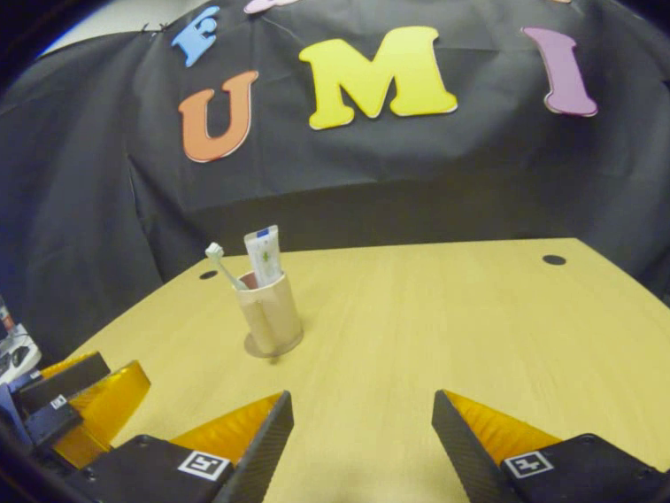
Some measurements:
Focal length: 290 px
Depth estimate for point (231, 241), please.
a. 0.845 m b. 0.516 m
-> a
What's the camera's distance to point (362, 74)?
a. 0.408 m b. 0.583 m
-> b
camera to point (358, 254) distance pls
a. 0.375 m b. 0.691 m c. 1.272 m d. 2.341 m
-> b
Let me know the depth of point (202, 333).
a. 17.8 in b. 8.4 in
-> a
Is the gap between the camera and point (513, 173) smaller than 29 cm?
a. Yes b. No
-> b
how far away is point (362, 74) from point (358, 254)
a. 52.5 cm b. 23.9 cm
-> a
